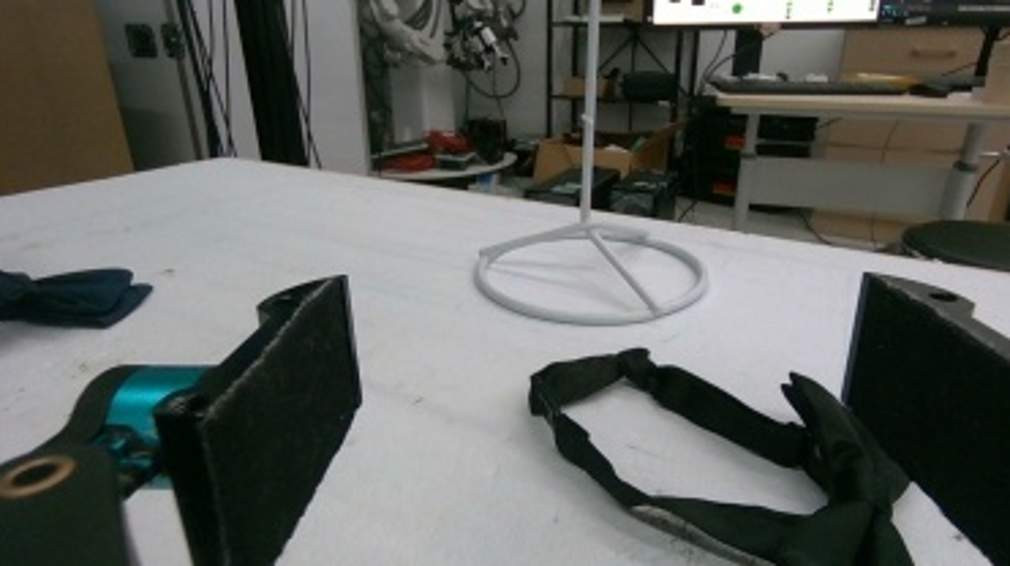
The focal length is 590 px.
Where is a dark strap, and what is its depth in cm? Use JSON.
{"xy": [837, 556], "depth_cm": 14.3}
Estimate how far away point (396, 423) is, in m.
0.22
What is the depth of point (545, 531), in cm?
17.4
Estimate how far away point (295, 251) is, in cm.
39.4
